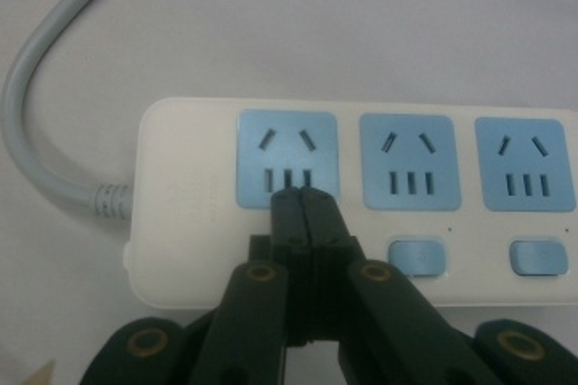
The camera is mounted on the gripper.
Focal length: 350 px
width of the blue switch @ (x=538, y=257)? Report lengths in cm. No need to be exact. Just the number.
1
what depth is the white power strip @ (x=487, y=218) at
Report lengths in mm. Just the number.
115
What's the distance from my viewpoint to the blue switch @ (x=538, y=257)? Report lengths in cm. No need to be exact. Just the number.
11
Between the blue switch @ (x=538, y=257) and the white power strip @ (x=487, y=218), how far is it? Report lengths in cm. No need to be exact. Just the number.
2
